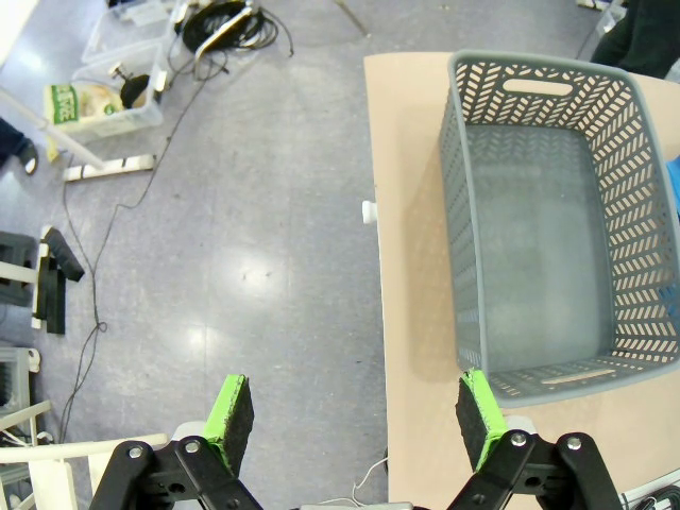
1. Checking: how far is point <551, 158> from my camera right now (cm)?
Point <551, 158> sits about 40.4 cm away.
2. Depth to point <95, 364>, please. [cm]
Point <95, 364> sits about 128.5 cm away.
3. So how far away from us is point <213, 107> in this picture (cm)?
It's roughly 143.6 cm from the lens.
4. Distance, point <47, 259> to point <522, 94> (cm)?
Estimated: 177.4 cm.
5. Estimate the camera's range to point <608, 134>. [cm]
Around 35.9 cm.
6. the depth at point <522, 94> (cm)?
That's 35.2 cm.
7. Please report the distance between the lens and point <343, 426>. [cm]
About 118.1 cm from the camera.
